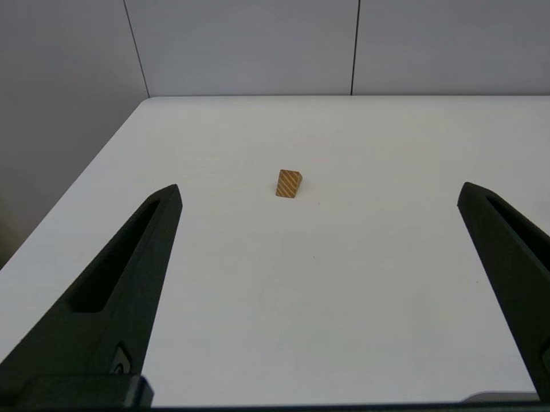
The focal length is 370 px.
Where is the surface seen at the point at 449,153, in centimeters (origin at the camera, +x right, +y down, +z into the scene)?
(26.0, -7.8, 53.5)

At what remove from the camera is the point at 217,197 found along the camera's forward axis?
1.552 ft

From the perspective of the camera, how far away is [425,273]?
0.358 meters

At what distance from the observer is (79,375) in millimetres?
58

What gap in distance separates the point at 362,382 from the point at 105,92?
2.327ft

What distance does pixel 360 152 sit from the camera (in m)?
0.544

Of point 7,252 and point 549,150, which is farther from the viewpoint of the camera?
point 7,252

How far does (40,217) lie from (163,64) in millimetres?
555

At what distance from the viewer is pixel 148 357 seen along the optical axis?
0.305 meters

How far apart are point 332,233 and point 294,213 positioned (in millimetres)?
54

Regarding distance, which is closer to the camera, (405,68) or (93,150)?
(405,68)

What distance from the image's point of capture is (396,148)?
54.9 cm

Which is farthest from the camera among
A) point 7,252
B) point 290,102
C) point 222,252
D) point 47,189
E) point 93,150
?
point 7,252

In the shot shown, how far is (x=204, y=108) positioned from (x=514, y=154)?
1.704 ft

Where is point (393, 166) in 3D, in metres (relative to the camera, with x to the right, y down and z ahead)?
(0.168, -0.055, 0.512)

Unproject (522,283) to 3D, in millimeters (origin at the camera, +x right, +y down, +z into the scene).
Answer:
(61, 19, 86)

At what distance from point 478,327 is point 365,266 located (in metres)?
0.114

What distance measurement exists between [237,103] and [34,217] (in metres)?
0.648

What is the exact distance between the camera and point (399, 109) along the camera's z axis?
658 mm

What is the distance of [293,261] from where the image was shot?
0.381 meters

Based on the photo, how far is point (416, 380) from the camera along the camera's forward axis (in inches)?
10.90

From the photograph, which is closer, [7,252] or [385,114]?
[385,114]

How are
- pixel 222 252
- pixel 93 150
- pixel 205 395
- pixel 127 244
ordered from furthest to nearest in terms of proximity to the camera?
pixel 93 150, pixel 222 252, pixel 205 395, pixel 127 244
